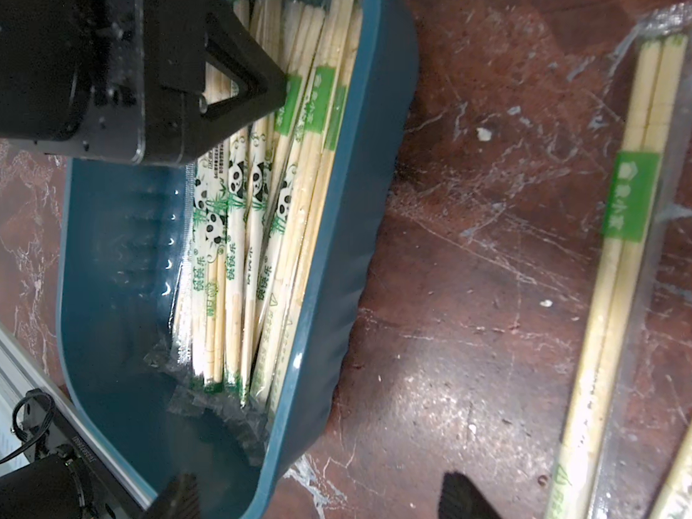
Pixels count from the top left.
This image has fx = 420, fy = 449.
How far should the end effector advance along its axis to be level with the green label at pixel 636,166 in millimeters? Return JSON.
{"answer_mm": 70}
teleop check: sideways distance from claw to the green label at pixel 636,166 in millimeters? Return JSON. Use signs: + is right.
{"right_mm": 101}
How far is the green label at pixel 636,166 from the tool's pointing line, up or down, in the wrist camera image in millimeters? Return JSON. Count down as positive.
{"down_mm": -49}
